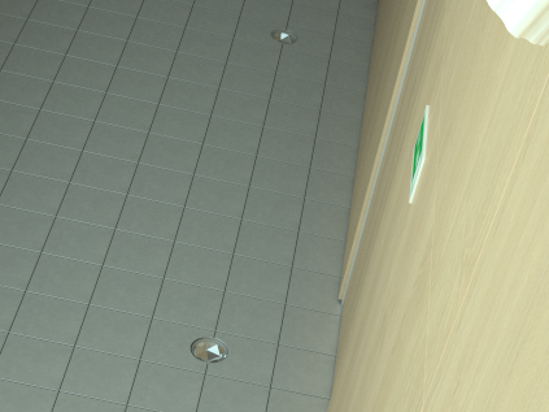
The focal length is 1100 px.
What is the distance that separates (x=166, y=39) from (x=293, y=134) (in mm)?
1210

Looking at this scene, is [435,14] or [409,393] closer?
[409,393]

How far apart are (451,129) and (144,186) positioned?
12.2 feet

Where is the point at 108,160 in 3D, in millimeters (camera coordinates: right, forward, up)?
(-943, 6766, 240)

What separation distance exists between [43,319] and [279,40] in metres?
3.29

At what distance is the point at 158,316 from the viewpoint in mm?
5729

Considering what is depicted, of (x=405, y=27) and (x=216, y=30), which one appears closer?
(x=405, y=27)

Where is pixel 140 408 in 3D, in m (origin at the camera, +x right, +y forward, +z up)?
(-0.62, 5.17, -0.88)

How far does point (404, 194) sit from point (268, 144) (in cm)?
333

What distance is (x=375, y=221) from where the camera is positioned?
5.17 metres

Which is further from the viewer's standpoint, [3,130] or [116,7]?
[116,7]

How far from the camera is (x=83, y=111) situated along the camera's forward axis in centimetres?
714

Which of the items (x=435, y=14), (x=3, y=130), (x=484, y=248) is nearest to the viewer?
(x=484, y=248)

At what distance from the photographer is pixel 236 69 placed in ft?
25.7

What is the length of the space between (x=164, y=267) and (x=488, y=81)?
3.59 metres

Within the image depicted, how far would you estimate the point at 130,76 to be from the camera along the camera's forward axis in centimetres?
755

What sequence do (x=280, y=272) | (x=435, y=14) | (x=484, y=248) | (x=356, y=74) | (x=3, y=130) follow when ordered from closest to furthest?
(x=484, y=248), (x=435, y=14), (x=280, y=272), (x=3, y=130), (x=356, y=74)

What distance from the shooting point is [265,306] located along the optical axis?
5.94m

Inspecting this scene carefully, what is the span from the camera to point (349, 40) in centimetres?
839

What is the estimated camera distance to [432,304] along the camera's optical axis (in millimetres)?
2652

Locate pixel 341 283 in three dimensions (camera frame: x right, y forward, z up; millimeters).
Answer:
(354, 6024, -386)

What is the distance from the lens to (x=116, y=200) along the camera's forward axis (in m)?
6.46

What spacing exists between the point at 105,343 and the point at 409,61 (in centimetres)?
184
